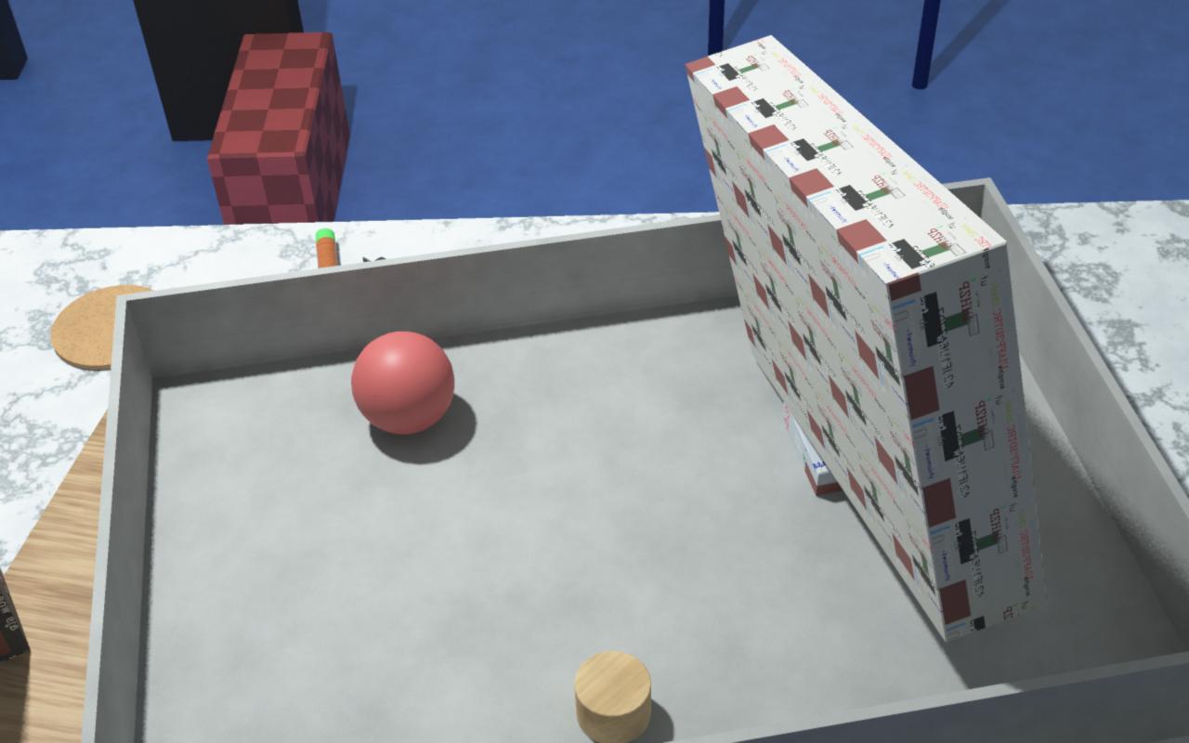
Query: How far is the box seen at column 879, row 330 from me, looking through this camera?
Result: 26.0 in
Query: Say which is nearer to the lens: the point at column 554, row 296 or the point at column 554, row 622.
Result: The point at column 554, row 622
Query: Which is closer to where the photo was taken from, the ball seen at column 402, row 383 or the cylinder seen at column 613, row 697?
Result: The cylinder
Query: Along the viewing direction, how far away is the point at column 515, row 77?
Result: 106.5 in
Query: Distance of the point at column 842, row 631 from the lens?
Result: 33.2 in
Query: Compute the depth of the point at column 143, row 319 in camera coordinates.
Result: 38.2 in
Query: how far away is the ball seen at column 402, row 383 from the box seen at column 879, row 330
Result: 14.1 in
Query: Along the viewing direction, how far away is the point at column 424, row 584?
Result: 34.5 in
